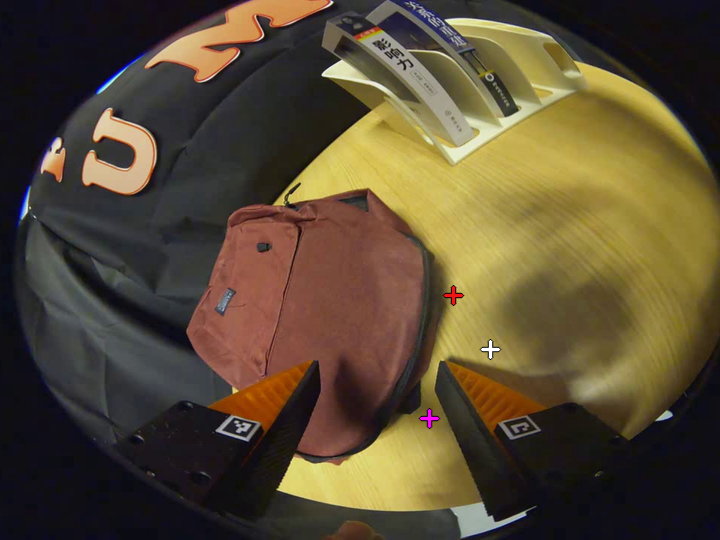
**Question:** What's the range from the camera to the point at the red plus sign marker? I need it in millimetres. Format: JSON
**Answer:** {"result_mm": 187}

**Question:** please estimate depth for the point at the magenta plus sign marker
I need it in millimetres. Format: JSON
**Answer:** {"result_mm": 149}

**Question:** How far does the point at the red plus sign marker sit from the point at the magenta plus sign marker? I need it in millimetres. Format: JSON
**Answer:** {"result_mm": 117}

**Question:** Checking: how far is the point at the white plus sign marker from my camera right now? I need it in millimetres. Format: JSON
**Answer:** {"result_mm": 147}

